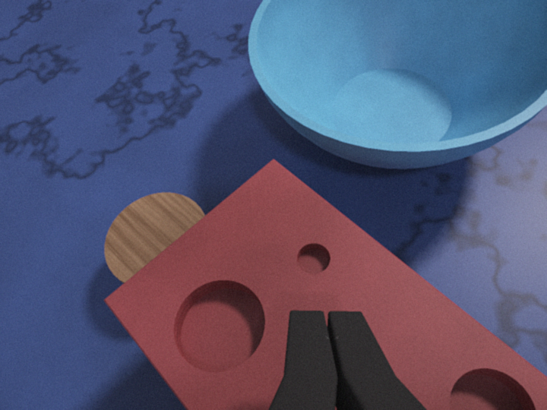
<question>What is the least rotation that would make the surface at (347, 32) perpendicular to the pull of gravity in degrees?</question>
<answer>52</answer>
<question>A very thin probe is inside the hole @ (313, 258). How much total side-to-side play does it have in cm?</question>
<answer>1.1</answer>
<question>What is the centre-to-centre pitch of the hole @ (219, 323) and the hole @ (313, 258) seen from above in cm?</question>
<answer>3.5</answer>
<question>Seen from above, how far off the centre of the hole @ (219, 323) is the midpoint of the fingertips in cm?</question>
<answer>3.3</answer>
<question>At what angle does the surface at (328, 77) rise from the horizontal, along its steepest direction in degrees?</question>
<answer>47</answer>
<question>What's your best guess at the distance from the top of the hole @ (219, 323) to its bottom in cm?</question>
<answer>0.8</answer>
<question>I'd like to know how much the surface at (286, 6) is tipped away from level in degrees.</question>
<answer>70</answer>
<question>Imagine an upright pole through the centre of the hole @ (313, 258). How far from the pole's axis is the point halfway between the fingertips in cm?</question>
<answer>3.0</answer>
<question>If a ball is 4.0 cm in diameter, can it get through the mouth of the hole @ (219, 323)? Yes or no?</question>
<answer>No</answer>
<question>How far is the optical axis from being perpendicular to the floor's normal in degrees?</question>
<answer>58</answer>
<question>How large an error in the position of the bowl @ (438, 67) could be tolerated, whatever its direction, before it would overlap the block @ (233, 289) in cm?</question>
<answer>2.0</answer>
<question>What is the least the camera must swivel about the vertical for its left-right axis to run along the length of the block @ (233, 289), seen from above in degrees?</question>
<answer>47</answer>
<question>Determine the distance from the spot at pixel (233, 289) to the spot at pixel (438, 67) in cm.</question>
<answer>17.2</answer>
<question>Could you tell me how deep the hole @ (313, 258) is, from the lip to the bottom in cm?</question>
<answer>0.4</answer>
